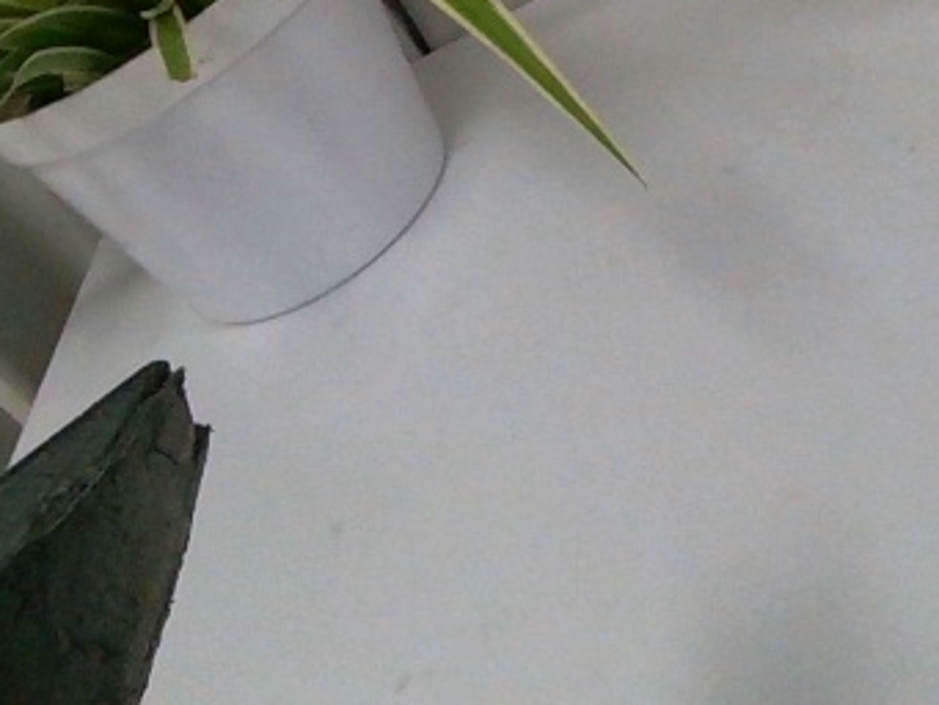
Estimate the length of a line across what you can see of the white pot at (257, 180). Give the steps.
True span ~ 14.0 cm
Opposite edges: (111, 236), (401, 50)
Span in the image = sqrt((401 - 111)**2 + (236 - 50)**2) = 345 px
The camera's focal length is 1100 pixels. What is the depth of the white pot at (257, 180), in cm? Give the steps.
Depth = focal length * true span / span in the image = 1100 * 14.0 / 345 = 44.6 cm
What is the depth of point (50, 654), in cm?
7.5
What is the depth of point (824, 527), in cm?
27.3
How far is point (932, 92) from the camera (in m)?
0.382
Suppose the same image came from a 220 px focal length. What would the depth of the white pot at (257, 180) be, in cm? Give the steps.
Depth = focal length * true span / span in the image = 220 * 14.0 / 345 = 8.9 cm
